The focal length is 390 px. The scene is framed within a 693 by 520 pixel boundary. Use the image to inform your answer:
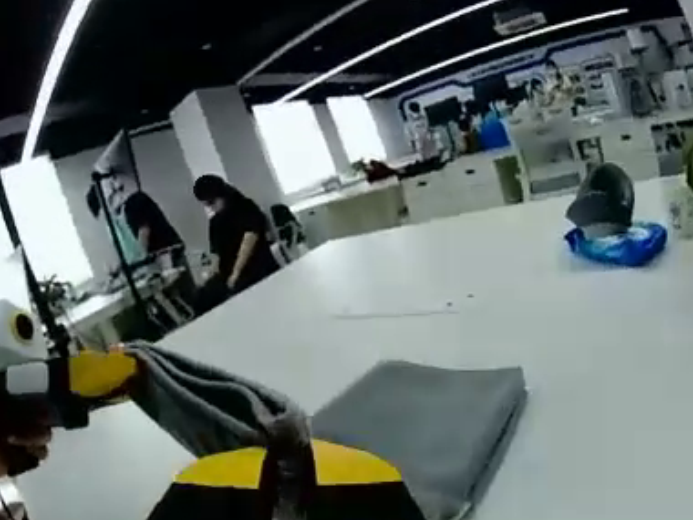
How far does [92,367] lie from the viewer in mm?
189

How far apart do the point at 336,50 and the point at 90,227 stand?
4135 millimetres

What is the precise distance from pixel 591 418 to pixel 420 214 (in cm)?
279.0

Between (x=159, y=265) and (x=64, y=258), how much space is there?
2.547 metres

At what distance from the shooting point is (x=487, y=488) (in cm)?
22.7

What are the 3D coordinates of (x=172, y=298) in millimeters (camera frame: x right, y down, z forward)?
(-1151, 254, 2375)

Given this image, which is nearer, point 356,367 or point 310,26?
point 356,367

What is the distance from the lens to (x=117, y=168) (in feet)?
5.998

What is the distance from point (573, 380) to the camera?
0.298m

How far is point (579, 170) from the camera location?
222.2cm

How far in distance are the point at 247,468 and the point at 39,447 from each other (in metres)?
0.259

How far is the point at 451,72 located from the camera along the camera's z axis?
595.4 centimetres

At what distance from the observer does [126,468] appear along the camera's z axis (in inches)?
14.22

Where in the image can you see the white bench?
[657,449]

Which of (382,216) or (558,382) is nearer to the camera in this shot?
(558,382)

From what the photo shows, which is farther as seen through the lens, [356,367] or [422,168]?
[422,168]

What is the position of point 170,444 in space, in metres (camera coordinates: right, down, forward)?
(-0.209, 0.229, 0.399)

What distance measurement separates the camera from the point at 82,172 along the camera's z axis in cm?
409.5
